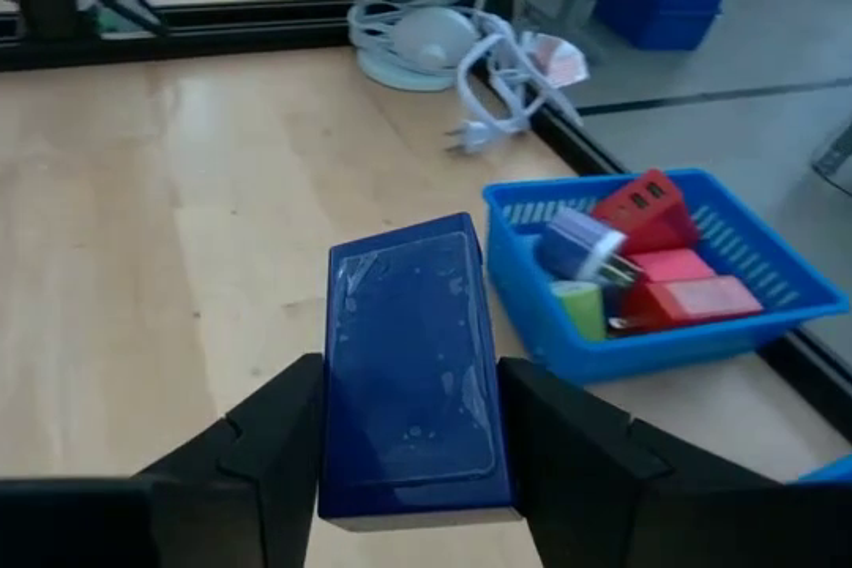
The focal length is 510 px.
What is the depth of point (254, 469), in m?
0.060
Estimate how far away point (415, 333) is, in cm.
10.2
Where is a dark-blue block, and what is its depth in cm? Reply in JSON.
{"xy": [414, 426], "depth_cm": 9.1}
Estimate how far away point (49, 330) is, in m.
0.263
